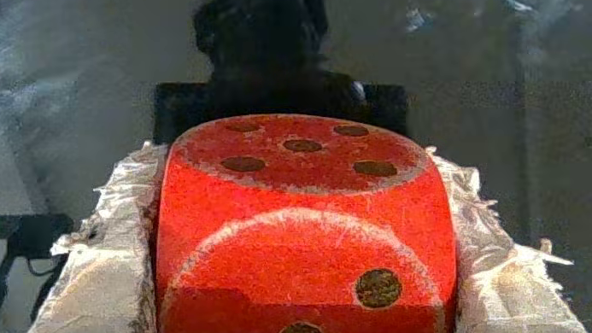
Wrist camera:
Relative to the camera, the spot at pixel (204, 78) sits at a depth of 14.3 cm.
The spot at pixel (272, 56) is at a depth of 14.3 cm.
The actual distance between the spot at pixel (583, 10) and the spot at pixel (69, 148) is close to 13.7 cm.
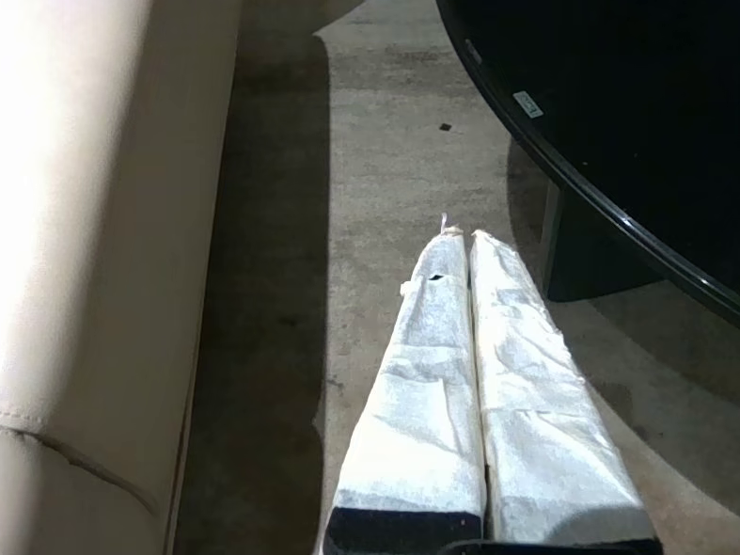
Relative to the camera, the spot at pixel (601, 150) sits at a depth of 39.0 cm.
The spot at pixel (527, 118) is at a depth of 40.5 cm.
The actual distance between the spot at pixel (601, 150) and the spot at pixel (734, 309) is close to 13.0 cm.
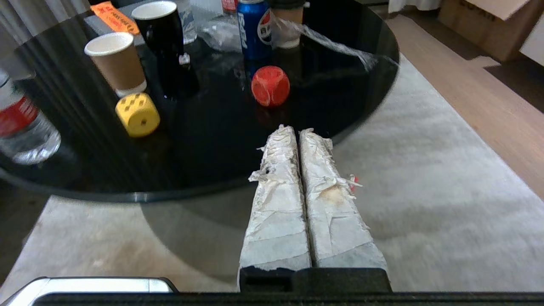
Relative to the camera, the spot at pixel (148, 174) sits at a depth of 38.7 cm.
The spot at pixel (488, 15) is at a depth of 128.9 cm.
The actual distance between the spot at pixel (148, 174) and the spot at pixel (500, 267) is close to 82.6 cm.
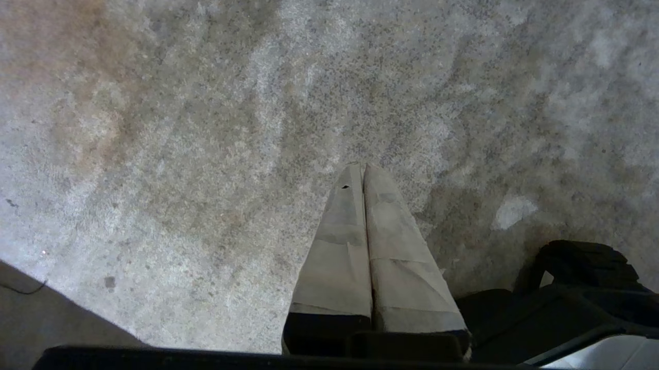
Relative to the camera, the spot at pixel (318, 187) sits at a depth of 49.9 cm.
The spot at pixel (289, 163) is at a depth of 49.2 cm.
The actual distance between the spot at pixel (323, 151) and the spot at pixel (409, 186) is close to 13.7 cm.
